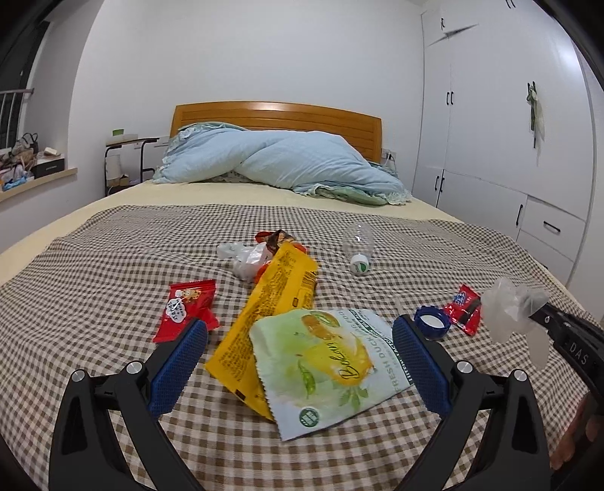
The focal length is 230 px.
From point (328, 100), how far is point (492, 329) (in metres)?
1.940

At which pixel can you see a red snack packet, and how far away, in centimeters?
[187,306], 21.7 centimeters

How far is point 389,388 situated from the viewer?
0.167 metres

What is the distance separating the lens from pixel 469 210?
4.034ft

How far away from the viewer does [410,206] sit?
1004 mm

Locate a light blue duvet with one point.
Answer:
(287, 162)

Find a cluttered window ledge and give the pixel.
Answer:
(34, 174)

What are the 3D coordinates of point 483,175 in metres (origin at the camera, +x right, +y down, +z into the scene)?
(1.167, -0.493, 1.066)

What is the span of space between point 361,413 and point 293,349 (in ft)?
0.256

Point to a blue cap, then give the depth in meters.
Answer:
(432, 321), 0.256 meters

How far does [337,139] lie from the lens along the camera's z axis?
3.619 ft

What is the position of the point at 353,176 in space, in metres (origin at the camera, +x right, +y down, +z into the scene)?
(0.233, -0.328, 0.938)

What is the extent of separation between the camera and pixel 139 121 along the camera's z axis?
141.4cm

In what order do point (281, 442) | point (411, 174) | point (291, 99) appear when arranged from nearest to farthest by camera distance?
point (281, 442), point (291, 99), point (411, 174)

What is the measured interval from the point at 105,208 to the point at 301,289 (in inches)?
33.24

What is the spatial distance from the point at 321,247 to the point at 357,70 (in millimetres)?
1901

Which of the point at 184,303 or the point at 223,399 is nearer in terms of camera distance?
the point at 223,399

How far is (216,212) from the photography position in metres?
0.621

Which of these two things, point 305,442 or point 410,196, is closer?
point 305,442

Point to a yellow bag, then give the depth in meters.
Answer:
(276, 298), 0.224 meters

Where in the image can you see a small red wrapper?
[464,308]

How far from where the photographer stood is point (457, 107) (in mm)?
1171

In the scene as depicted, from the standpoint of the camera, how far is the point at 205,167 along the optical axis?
113.6 cm
